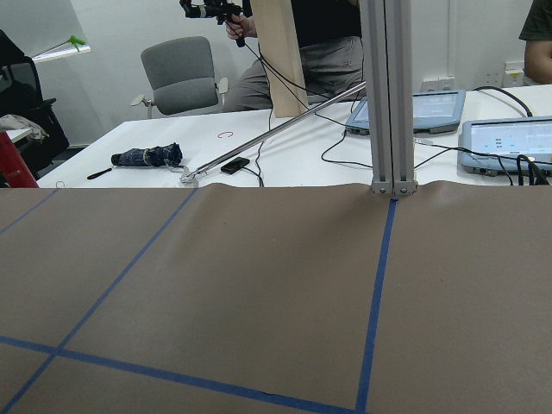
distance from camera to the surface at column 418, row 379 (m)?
Approx. 0.394 m

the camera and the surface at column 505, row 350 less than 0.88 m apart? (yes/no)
Yes

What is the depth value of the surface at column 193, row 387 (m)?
Approx. 0.440 m

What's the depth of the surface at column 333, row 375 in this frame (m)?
Approx. 0.416 m

